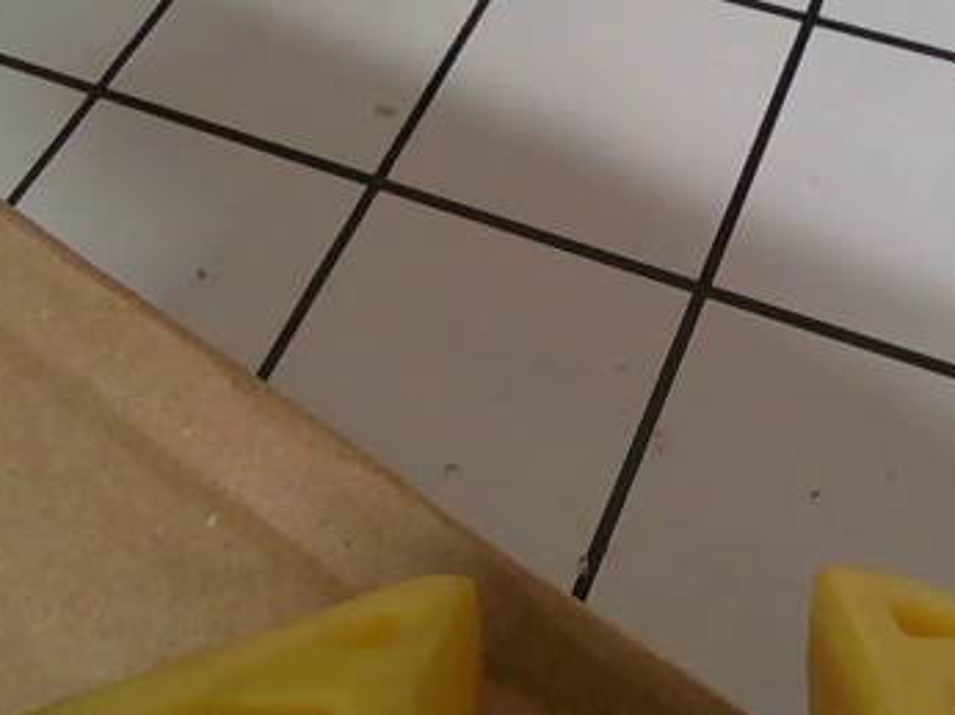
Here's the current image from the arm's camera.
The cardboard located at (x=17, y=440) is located 2.8 in from the end effector's fingertips.
